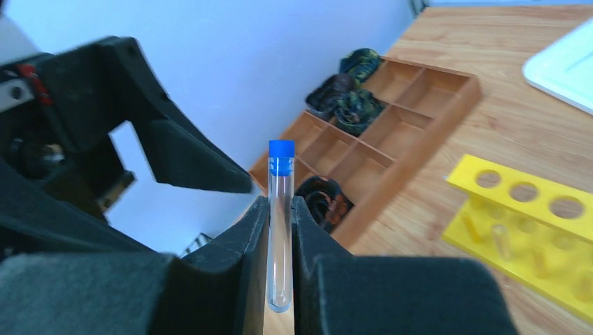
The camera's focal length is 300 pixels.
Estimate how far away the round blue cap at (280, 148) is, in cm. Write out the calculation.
Real size ≈ 1.2 cm
Edges: (269, 148), (294, 148)
Size in the image = 294 - 269 = 25 px
Depth = focal length × real size / size in the image = 300 × 1.2 / 25 = 14.4 cm
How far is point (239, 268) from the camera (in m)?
0.069
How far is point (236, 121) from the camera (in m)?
0.594
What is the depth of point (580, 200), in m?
0.248
